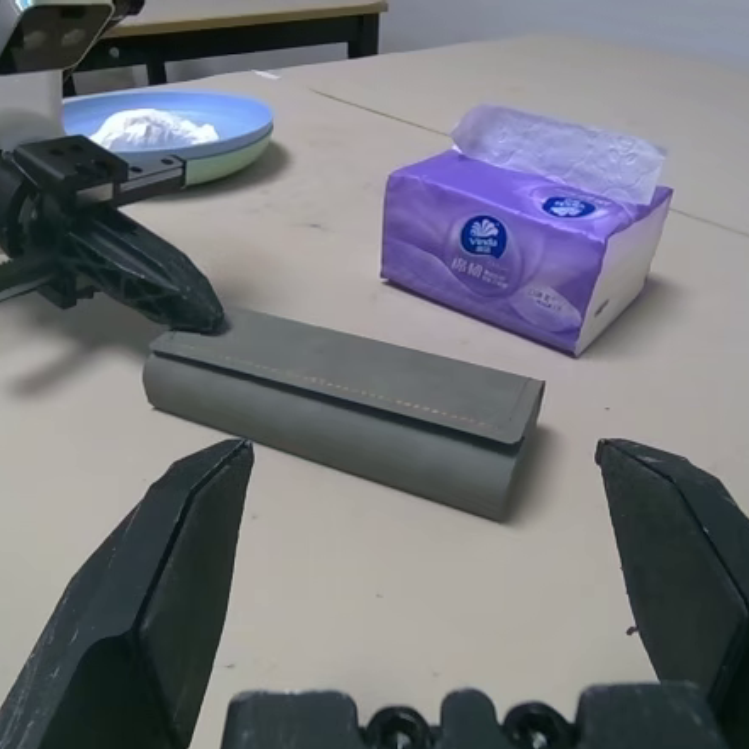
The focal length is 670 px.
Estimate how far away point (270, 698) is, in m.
0.06
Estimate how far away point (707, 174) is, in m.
0.59
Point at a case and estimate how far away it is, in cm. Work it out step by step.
Position in the image: (349, 416)
Endpoints: (153, 341), (525, 453)
Span in the image = sqrt((525 - 153)**2 + (453 - 341)**2) = 388 px
Actual span ~ 15.6 cm
Distance = focal length * actual span / span in the image = 670 * 15.6 / 388 = 26.9 cm
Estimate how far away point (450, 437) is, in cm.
24.3
